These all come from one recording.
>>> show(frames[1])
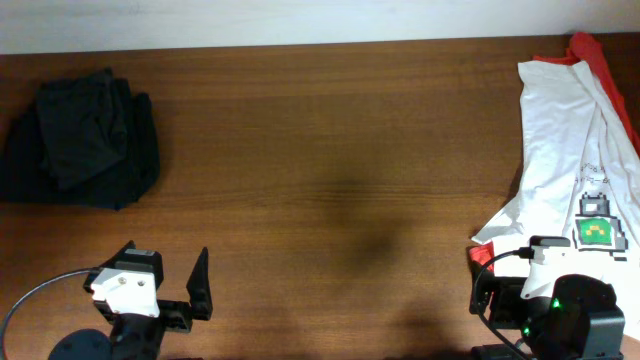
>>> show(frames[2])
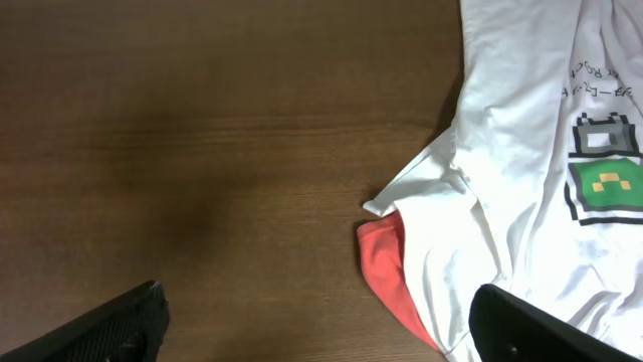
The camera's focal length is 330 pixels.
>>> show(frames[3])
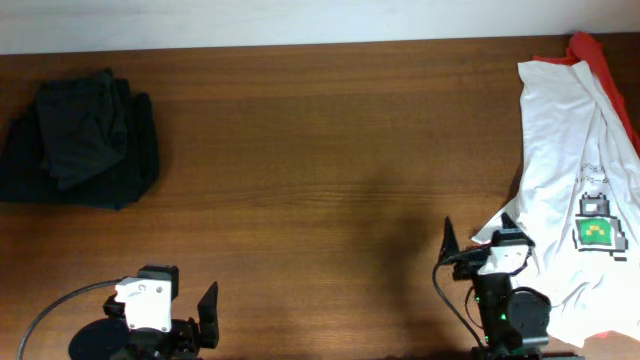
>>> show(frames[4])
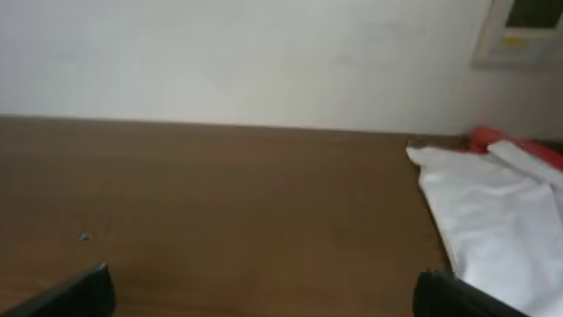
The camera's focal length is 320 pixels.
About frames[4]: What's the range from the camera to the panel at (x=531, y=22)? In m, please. 0.541 m
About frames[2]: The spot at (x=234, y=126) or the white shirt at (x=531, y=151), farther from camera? The spot at (x=234, y=126)
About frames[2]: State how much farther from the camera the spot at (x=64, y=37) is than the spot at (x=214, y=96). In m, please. 0.063 m
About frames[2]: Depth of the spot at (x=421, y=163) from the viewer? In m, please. 0.356 m
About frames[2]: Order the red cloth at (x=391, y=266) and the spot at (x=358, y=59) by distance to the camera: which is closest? The red cloth at (x=391, y=266)
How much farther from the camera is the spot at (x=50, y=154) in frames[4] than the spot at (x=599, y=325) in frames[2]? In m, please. 0.218 m
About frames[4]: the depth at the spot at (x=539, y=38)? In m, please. 0.554 m
